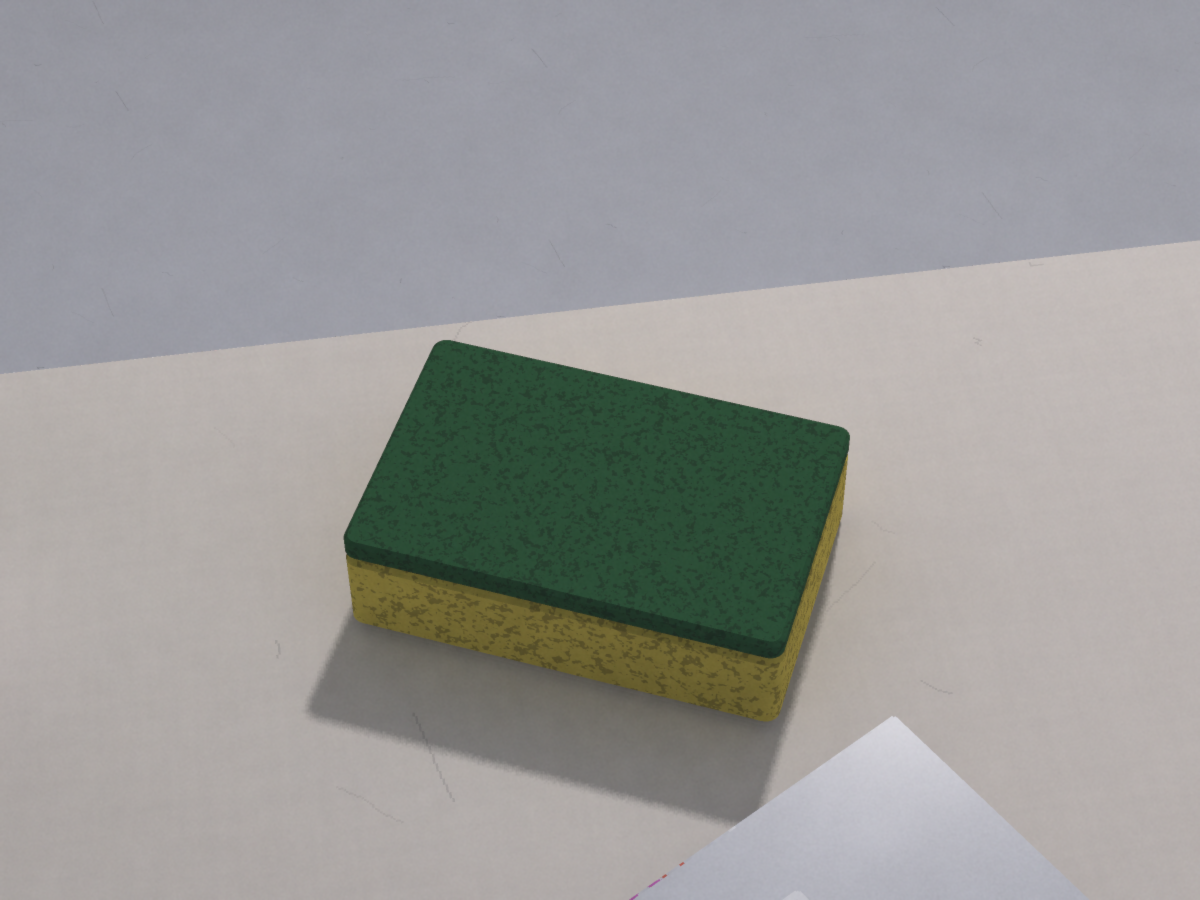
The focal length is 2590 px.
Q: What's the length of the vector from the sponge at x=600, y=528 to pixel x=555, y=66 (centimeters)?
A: 120.0
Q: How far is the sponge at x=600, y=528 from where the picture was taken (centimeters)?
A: 59.6
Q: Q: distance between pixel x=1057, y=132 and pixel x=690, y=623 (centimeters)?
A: 119.9
